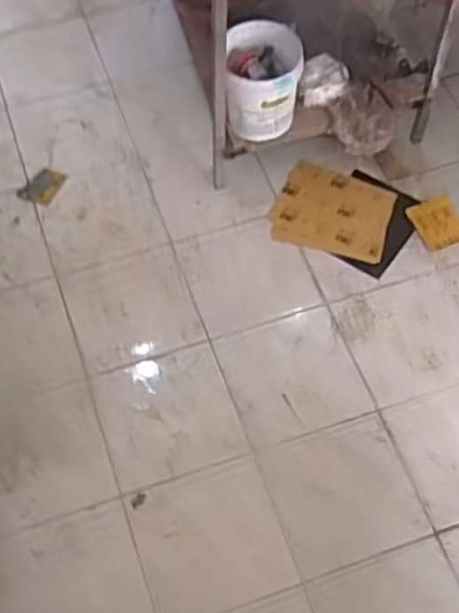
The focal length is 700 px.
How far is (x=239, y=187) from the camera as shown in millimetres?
1895

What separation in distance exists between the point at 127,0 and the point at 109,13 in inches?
2.88

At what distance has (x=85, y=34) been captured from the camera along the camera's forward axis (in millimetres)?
2217

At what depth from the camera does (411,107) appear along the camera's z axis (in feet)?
6.097

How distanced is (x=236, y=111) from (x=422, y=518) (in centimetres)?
101.1

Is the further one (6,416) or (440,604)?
(6,416)

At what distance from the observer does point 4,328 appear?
1673 mm

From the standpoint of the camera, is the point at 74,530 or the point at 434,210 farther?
the point at 434,210

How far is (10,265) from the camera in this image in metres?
1.766

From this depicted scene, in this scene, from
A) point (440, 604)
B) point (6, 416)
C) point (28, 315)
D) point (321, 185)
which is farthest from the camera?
point (321, 185)

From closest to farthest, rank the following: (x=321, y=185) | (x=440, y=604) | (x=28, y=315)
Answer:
(x=440, y=604) → (x=28, y=315) → (x=321, y=185)

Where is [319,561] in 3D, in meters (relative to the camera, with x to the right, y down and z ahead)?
(0.184, 0.519, 1.369)

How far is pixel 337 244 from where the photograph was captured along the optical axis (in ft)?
5.877

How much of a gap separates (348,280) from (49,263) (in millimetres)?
733

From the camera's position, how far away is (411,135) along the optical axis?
6.426 ft

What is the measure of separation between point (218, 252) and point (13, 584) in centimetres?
91.0

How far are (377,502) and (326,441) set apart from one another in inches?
6.61

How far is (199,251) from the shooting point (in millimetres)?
1794

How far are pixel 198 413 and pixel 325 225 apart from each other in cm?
60.8

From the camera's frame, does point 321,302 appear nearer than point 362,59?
Yes

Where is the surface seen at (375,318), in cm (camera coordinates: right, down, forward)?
(34.8, 3.3, 167.3)

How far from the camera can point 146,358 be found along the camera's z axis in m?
1.619

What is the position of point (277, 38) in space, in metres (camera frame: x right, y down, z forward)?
(0.119, -0.639, 1.812)
